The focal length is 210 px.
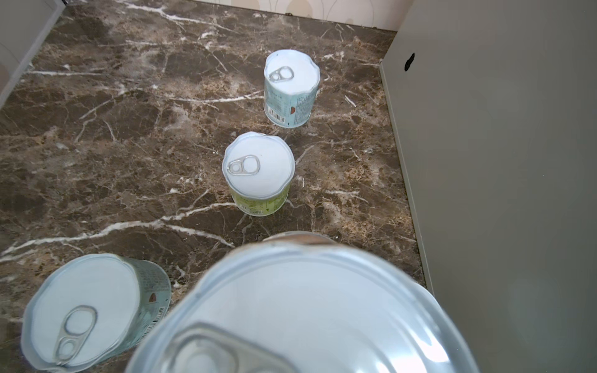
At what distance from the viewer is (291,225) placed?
10.33 inches

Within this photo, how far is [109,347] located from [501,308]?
297 mm

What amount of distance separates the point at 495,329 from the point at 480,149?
0.14m

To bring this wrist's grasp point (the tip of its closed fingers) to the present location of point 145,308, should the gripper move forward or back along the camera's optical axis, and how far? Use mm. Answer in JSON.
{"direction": "forward", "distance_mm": 78}

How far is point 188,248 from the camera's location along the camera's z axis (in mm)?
238

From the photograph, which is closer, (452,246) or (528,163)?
(528,163)

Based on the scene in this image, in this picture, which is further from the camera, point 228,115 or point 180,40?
point 180,40

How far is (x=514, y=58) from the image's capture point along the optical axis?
167mm

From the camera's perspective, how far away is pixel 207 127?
0.30 metres

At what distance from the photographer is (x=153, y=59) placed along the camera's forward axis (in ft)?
1.08

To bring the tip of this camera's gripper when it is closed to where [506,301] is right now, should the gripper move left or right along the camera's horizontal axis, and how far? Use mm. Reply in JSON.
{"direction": "right", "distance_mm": 162}

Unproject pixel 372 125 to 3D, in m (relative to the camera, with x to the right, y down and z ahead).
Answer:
(0.124, -0.093, 0.339)

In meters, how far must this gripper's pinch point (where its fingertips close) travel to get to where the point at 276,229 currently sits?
0.17

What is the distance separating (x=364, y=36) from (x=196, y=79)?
33.4 cm

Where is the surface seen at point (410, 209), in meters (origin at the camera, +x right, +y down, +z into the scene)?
(0.155, 0.028, 0.283)

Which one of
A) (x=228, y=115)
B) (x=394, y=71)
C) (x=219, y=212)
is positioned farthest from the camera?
(x=394, y=71)

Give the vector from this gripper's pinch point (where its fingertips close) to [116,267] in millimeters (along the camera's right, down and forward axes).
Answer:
(-145, 10, 75)

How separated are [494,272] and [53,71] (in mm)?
567

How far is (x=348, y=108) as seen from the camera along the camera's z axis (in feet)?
1.14

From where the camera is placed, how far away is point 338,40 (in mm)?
406

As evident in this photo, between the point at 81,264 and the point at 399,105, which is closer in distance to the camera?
the point at 81,264

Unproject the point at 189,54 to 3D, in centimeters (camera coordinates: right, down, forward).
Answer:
(-17.4, -20.3, 34.2)

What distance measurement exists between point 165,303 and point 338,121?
1.023ft

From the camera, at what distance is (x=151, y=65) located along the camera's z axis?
0.32 meters

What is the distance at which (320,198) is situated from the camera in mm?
281

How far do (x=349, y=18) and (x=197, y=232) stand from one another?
50.3 centimetres

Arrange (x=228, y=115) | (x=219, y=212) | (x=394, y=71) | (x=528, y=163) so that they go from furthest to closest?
(x=394, y=71) > (x=228, y=115) > (x=219, y=212) > (x=528, y=163)
